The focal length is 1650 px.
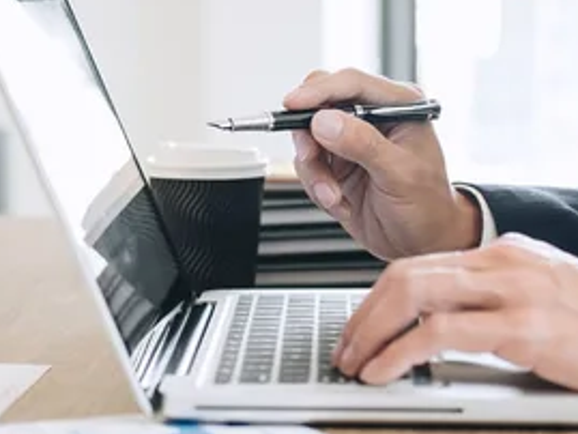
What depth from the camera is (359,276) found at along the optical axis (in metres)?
1.31

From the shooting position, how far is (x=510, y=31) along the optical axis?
312 centimetres

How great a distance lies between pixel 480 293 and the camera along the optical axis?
84 centimetres

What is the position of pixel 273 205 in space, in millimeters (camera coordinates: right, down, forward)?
(-13, -10, 1450)

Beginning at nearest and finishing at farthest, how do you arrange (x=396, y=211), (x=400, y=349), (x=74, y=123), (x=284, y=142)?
(x=400, y=349), (x=74, y=123), (x=396, y=211), (x=284, y=142)

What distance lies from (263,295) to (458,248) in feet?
0.53

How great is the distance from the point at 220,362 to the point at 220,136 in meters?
2.14

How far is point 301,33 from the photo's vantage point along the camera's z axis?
2945 millimetres

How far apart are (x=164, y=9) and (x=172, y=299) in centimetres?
213

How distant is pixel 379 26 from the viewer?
3.22 metres

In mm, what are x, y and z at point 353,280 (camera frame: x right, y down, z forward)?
(50, 50, 1294)

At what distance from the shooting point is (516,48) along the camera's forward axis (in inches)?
123

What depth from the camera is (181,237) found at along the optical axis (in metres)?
1.17

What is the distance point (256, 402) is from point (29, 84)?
0.71ft

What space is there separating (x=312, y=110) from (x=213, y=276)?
5.7 inches

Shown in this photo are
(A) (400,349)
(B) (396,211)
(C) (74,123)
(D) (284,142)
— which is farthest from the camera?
(D) (284,142)

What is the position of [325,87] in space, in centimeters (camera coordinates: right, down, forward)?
(3, -9, 114)

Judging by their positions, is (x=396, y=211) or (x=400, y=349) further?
(x=396, y=211)

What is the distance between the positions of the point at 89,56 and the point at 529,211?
337mm

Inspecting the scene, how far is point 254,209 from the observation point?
1186 millimetres

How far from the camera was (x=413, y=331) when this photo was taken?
2.71 ft

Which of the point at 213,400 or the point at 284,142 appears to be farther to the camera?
the point at 284,142

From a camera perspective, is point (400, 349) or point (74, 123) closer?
point (400, 349)
